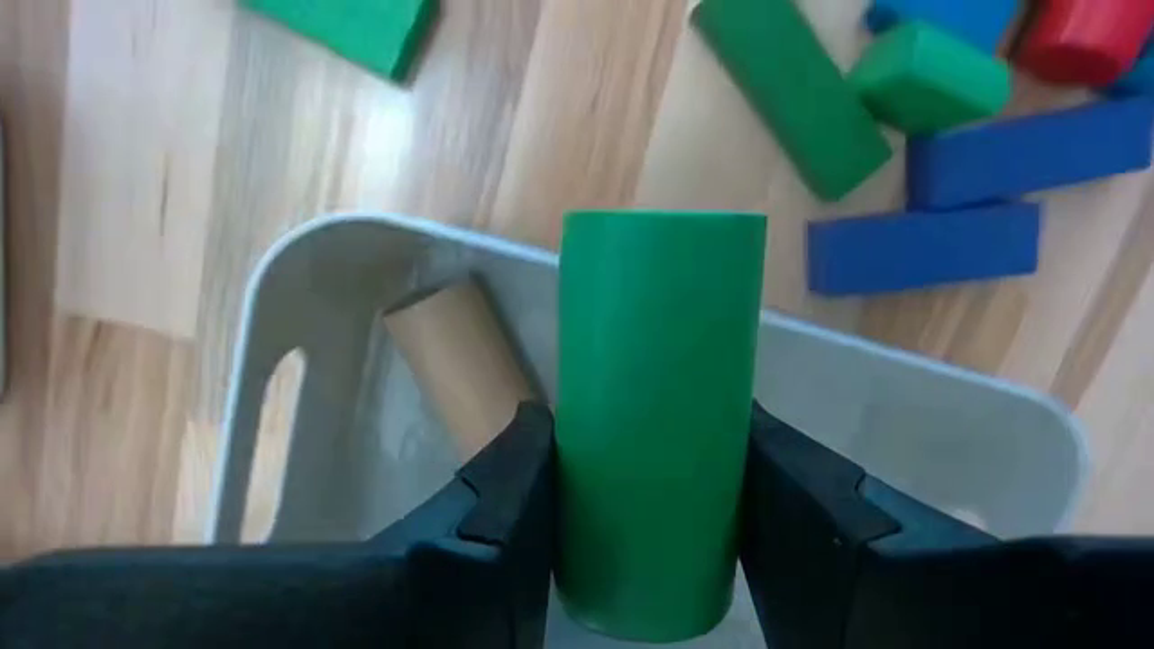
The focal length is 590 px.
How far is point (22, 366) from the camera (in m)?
0.19
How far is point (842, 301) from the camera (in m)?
0.21
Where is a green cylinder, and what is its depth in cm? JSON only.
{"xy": [659, 267], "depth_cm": 7.5}
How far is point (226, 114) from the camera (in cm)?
17.7
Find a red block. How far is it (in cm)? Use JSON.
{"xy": [1084, 38], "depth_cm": 16.8}
